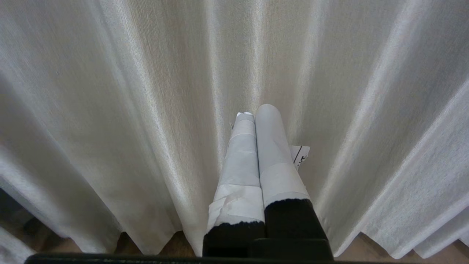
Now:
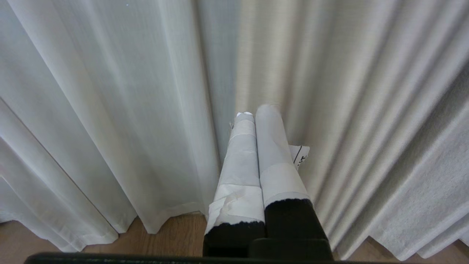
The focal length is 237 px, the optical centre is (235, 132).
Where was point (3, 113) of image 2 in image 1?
out of view
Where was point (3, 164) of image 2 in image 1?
out of view
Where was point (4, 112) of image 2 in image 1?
out of view
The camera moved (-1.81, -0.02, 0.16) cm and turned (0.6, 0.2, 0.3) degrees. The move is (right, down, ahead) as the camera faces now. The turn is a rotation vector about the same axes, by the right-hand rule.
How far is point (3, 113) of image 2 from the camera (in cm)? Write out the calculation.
In image 1: out of view, so can't triangulate
Estimated depth ≈ 49.4 cm
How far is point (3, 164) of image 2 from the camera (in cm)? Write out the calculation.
In image 1: out of view, so can't triangulate
Estimated depth ≈ 54.8 cm
